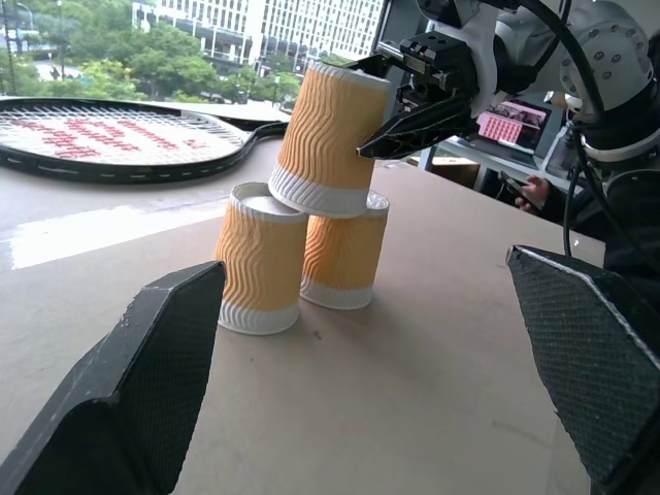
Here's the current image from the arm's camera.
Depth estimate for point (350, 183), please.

10 inches.

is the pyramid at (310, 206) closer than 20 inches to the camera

Yes.

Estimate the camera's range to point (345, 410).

9 inches.

